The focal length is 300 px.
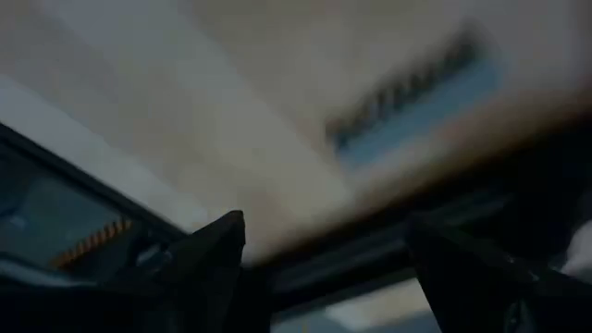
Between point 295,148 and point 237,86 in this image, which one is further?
point 295,148

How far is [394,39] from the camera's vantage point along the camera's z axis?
12.2 cm

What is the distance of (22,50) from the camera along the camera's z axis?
0.410 ft

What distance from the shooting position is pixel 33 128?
0.493 feet

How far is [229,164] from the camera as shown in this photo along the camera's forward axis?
165 millimetres

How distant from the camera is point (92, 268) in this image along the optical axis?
0.734 feet

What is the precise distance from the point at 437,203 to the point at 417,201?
0.012 meters

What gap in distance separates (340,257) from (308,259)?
0.024m

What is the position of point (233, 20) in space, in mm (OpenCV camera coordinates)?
(-25, -58, 118)

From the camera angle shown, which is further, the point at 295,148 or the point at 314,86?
the point at 295,148

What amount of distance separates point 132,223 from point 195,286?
0.152 m

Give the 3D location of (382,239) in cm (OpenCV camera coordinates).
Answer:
(5.2, 4.3, 18.2)

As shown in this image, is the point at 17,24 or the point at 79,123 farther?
the point at 79,123

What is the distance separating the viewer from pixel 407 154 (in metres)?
0.161

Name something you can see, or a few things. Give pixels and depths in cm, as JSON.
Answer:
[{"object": "grey strip", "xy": [416, 92], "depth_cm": 13.7}]

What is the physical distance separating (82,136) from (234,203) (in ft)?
0.287

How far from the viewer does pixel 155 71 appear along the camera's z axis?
13.1cm

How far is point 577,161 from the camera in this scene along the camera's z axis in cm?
14.4
